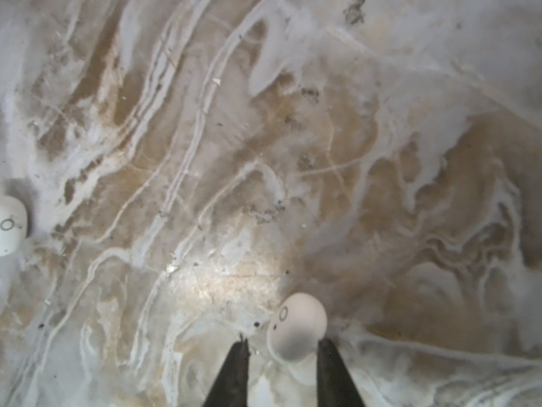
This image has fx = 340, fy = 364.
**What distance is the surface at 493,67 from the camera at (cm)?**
8.8 cm

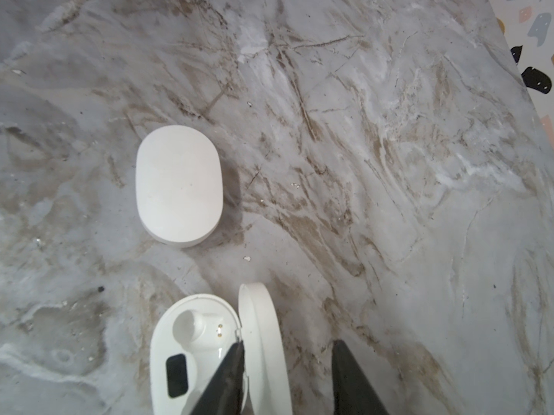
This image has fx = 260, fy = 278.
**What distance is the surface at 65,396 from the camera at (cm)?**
11.5 cm

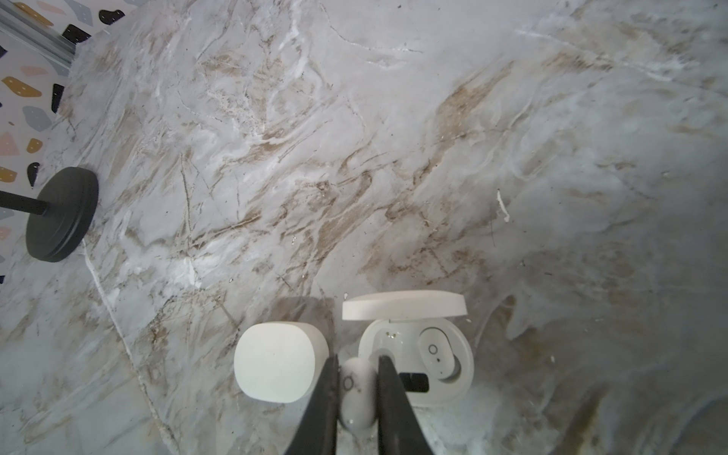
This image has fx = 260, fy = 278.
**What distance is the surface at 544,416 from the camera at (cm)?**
12.2 cm

